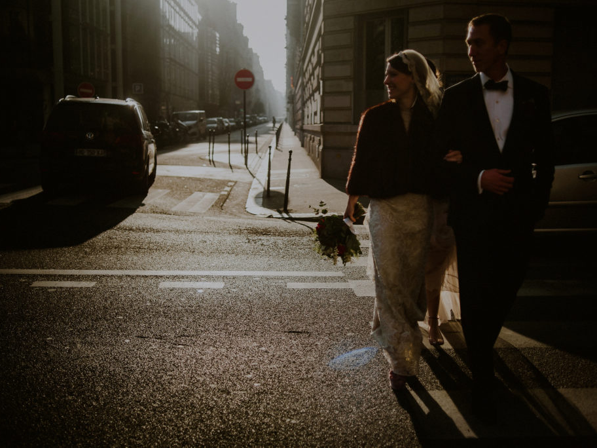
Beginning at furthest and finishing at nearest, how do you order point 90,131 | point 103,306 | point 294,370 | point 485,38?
point 90,131, point 103,306, point 294,370, point 485,38

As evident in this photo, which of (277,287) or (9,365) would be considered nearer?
(9,365)

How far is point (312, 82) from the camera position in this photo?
83.8 ft

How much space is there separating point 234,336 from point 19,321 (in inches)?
64.5

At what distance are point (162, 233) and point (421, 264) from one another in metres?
5.60

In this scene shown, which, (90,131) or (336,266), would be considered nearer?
(336,266)

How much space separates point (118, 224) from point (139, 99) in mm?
50571

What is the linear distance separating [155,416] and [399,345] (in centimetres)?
137

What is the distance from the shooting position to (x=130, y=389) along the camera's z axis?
140 inches

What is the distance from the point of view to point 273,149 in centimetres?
3228

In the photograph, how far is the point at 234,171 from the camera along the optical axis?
19255 millimetres

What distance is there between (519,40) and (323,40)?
5.19 metres

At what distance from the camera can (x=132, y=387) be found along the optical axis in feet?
11.7

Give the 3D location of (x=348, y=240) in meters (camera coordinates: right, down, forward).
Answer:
(0.31, 0.10, 3.98)

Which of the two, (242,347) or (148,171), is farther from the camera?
(148,171)

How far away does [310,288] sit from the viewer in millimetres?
5780

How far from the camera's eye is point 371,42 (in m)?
16.2

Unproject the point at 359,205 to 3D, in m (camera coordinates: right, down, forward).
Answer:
(0.39, -0.11, 4.05)

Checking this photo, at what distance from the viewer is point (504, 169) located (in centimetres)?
324

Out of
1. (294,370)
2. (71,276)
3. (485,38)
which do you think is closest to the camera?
(485,38)

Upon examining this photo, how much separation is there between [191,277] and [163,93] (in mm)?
58993

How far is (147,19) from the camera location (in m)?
59.1

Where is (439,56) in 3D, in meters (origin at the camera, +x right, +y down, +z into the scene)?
(3.13, -3.71, 14.06)
